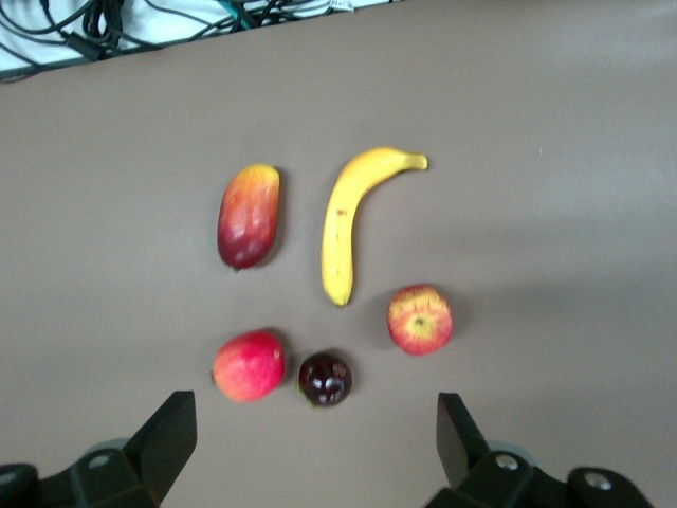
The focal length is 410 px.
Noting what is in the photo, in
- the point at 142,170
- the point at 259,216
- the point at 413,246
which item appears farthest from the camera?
the point at 142,170

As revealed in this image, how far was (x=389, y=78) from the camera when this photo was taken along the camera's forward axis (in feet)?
1.554

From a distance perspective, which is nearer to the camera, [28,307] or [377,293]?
[377,293]

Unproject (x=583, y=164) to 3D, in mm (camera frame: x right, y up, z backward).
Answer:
(269, 105, -453)

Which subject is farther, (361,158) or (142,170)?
(142,170)

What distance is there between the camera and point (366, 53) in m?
0.476

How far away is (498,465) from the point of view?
0.337 ft

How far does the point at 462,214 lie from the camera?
1.543ft

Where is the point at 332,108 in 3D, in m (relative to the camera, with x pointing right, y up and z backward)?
(-0.011, 0.177, -0.483)

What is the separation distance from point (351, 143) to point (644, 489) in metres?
0.515

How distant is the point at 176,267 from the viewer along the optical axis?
1.679 ft

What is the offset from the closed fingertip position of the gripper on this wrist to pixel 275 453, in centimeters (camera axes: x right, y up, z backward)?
(-7.2, -18.0, -34.4)

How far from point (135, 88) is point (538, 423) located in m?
0.632

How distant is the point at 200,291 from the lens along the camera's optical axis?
1.672ft

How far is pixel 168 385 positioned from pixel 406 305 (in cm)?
32.4

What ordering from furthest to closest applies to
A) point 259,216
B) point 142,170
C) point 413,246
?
1. point 142,170
2. point 413,246
3. point 259,216

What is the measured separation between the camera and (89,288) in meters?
0.526

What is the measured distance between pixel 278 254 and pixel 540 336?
1.044ft

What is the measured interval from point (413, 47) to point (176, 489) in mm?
620

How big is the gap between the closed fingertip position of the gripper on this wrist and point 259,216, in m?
0.313

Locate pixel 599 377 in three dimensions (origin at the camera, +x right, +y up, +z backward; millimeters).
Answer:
(291, -134, -460)

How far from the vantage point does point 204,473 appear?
1.706 ft

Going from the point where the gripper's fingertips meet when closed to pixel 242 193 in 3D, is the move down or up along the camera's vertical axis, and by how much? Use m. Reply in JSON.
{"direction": "up", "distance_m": 0.133}

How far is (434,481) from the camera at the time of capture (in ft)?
1.595

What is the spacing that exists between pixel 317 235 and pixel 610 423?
0.398 meters

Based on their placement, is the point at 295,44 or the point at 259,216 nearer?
the point at 259,216

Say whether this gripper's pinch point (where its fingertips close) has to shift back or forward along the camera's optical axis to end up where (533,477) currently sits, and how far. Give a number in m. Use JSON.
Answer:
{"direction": "back", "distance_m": 0.064}
